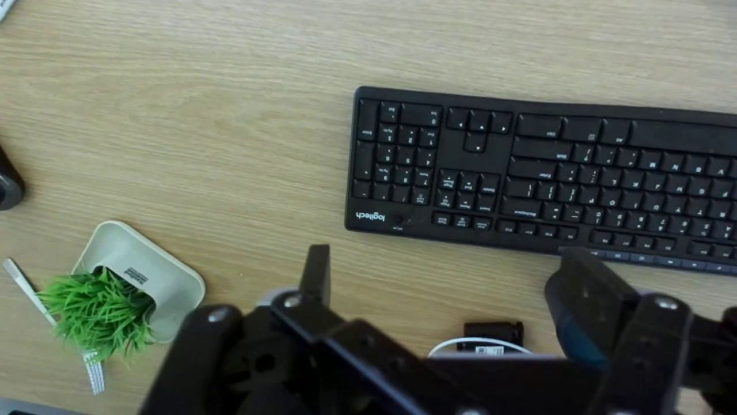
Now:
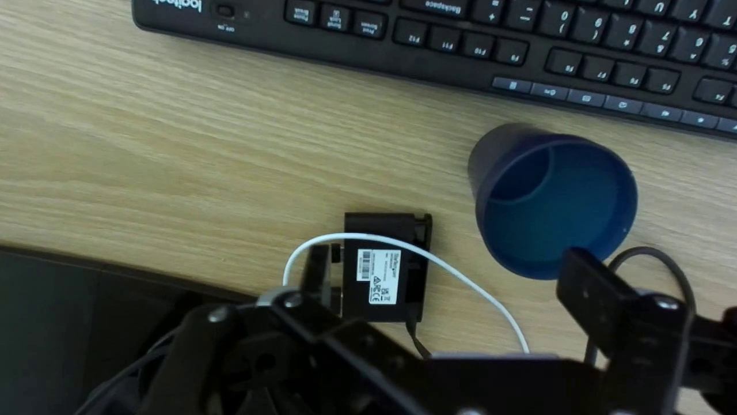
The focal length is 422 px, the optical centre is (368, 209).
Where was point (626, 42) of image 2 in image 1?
[638, 226]
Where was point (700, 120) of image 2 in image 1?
[694, 264]
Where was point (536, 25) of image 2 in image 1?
[581, 219]
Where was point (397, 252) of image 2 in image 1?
[501, 348]
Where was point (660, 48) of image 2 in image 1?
[660, 228]
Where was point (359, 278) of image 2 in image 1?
hidden
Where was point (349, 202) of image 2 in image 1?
[467, 315]
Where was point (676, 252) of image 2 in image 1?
hidden
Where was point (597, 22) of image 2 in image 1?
[619, 216]
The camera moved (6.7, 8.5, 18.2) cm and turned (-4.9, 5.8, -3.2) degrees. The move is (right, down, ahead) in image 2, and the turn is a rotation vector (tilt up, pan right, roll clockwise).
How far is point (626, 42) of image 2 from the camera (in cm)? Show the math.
Match in image 1: (638, 226)
Lens distortion: small
Corrected for the turn = (638, 226) rotated by (4.9, -5.8, 3.2) degrees = (581, 203)
Shift in y = 203 - 42 = 161 px
Pixels from centre = 203 - 209 = -6 px
Depth = (focal length * move down - pixels from centre * move ahead) / shift = (422 * 8.5 - (-6) * 18.2) / 161 = (3587 - (-109.2)) / 161 = 3696.2 / 161 = 23.0 cm
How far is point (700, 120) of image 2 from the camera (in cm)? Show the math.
Match in image 1: (694, 264)
Lens distortion: small
Corrected for the turn = (694, 264) rotated by (4.9, -5.8, 3.2) degrees = (626, 241)
Shift in y = 241 - 120 = 121 px
Pixels from centre = 241 - 209 = 32 px
Depth = (focal length * move down - pixels from centre * move ahead) / shift = (422 * 8.5 - 32 * 18.2) / 121 = (3587 - 582.4) / 121 = 3004.6 / 121 = 24.8 cm
